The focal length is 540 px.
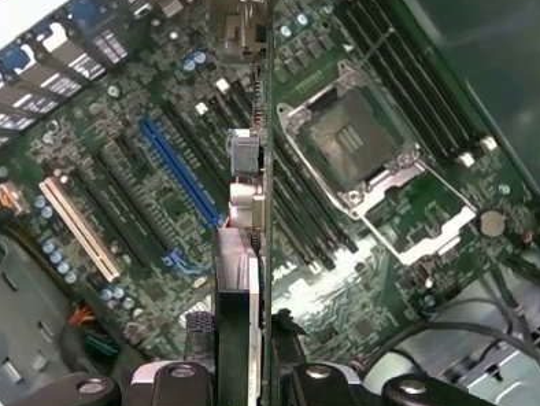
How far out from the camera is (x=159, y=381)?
0.103m

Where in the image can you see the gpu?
[243,242]

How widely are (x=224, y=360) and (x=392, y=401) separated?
0.144 feet

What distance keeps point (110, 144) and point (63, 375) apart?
15.9 centimetres

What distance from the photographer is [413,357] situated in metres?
0.440

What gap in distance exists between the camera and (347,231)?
409 mm

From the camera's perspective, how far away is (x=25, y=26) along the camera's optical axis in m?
0.227

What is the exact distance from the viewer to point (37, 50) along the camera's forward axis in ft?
0.874

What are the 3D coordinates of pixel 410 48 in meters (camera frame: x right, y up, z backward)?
(0.102, 0.114, -0.400)

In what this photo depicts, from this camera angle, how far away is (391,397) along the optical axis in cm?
10.2

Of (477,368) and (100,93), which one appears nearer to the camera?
(477,368)

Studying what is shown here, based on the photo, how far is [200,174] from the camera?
0.391 metres

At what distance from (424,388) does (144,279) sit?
0.314m

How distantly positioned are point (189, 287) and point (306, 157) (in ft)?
0.421

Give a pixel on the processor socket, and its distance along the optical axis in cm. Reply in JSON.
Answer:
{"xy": [354, 137], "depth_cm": 40.3}

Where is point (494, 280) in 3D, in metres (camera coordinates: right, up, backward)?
(0.170, -0.058, -0.435)

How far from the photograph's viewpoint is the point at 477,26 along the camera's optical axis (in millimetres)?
346

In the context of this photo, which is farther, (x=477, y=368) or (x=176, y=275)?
(x=176, y=275)

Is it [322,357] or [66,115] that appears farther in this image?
[322,357]
